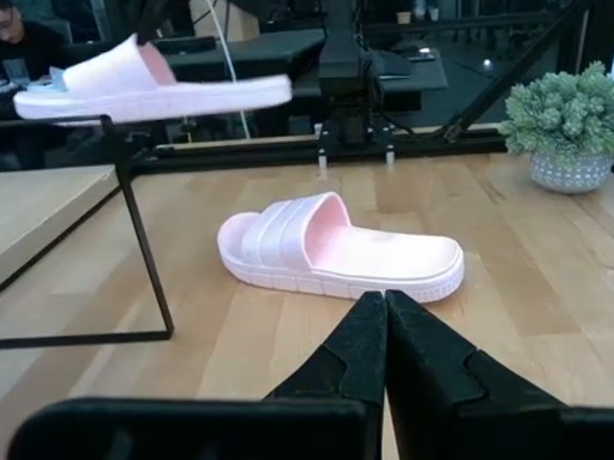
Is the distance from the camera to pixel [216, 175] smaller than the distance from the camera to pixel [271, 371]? nope
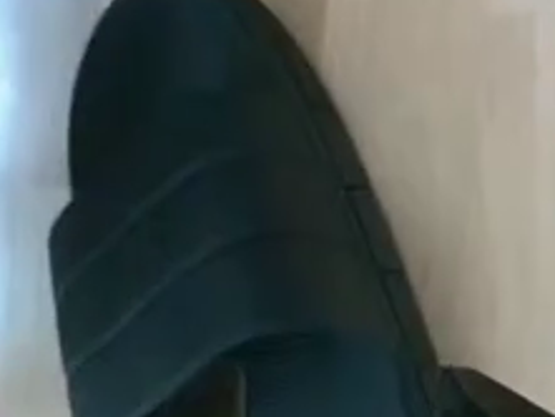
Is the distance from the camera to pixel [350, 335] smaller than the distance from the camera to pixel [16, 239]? yep
